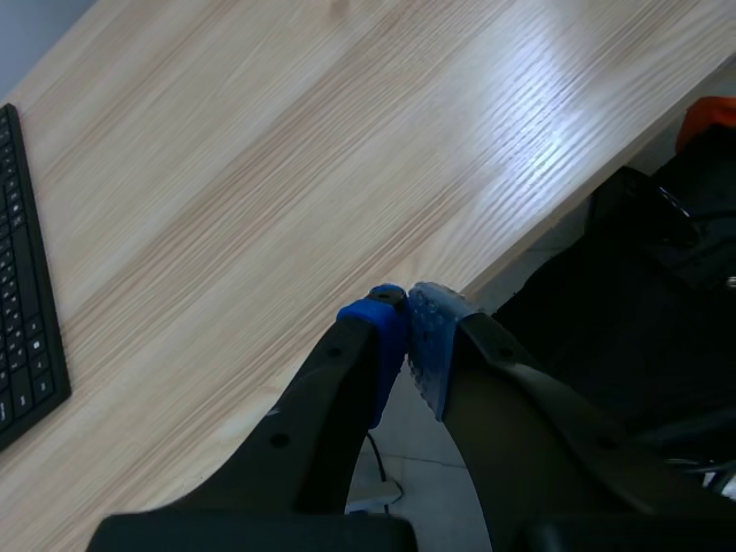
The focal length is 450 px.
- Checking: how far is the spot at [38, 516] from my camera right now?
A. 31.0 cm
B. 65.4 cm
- A. 31.0 cm
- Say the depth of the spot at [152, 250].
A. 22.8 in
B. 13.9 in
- B. 13.9 in
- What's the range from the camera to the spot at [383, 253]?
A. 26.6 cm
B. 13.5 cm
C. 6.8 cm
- A. 26.6 cm
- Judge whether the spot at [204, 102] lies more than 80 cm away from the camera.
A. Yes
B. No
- B. No
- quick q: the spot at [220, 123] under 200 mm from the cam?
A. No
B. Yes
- A. No
